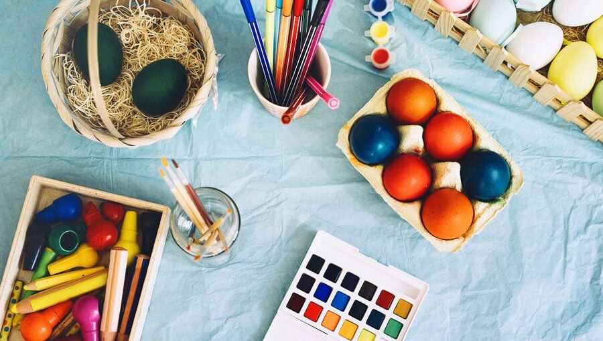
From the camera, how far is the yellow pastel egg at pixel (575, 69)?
67.8 centimeters
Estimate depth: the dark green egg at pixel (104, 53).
63.8 centimeters
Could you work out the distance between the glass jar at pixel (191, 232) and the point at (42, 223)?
13.7 centimeters
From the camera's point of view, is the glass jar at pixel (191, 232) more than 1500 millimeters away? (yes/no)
no
